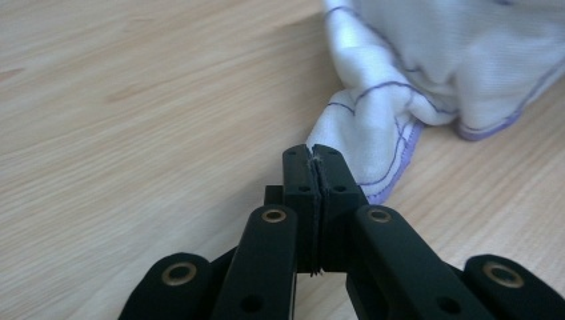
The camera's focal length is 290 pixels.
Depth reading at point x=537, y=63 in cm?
12.3
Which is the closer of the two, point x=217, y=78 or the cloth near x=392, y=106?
cloth near x=392, y=106
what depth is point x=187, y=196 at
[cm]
13.9
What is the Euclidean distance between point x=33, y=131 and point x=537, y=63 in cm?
24.8
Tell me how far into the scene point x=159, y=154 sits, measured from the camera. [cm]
15.1
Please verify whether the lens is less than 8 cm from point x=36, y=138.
no
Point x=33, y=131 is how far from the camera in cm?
15.6
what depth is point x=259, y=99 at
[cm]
17.0
